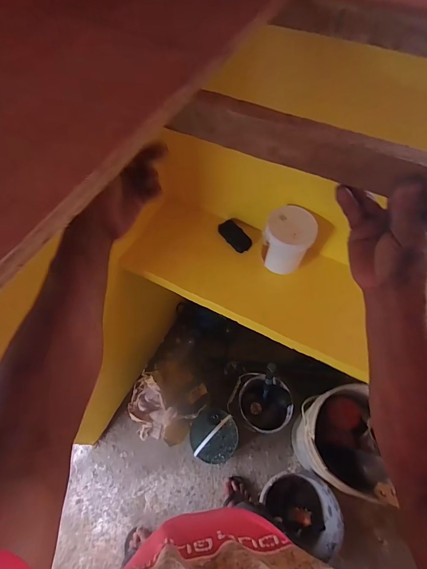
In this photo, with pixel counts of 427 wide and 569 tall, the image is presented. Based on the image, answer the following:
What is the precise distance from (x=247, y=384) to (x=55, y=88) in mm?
1125

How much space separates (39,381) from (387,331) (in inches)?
13.34

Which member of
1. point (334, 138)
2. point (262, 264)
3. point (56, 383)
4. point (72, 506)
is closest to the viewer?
point (334, 138)

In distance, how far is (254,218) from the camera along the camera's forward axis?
2.792 ft

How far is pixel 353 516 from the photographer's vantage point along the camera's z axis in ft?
3.511

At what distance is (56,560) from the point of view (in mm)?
1071

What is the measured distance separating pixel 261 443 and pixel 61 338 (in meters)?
1.168

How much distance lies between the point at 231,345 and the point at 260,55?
3.526 feet

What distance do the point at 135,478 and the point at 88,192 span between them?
1.314 meters

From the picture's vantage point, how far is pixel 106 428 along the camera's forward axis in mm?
1279

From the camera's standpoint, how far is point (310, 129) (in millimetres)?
268

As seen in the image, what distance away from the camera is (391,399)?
0.311 meters

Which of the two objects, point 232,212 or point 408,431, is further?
point 232,212

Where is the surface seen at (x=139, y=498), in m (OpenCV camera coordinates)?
(-0.288, 0.830, 1.169)

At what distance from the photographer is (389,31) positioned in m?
0.384

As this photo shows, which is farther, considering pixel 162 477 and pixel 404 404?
pixel 162 477

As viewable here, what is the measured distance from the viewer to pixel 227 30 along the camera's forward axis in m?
0.311

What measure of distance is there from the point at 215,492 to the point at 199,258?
0.921m

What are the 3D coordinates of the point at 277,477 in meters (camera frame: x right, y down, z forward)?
(0.221, 0.666, 1.043)

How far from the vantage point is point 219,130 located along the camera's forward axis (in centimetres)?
30.3

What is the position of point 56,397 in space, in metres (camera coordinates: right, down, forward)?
(-0.149, 0.106, 0.285)

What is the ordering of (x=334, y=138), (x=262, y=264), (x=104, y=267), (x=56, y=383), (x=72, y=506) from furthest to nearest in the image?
(x=72, y=506)
(x=262, y=264)
(x=104, y=267)
(x=56, y=383)
(x=334, y=138)

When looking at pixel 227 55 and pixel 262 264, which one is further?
pixel 262 264
